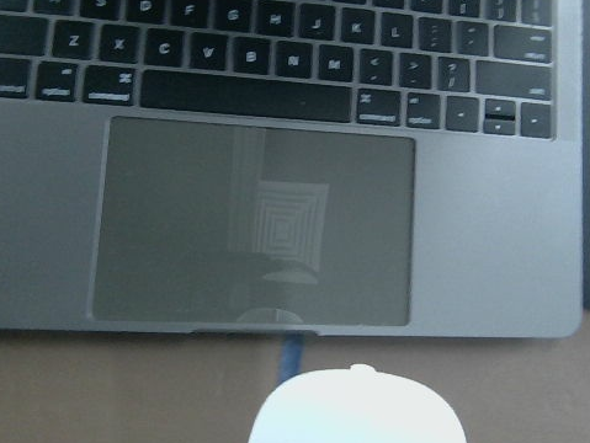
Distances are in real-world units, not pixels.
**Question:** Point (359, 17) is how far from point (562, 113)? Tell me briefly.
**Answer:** Roughly 11.0 cm in a straight line.

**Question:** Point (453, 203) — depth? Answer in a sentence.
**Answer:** I'd say 26.6 cm.

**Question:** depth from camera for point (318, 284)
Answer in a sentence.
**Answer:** Its depth is about 25.5 cm.

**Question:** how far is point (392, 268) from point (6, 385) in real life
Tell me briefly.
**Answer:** Approximately 16.9 cm.

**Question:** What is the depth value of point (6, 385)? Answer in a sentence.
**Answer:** It's roughly 23.7 cm from the lens.

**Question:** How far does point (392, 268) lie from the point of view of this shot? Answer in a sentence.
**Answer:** The depth is 26.0 cm.

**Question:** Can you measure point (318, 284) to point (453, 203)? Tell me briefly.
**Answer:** roughly 7.4 cm

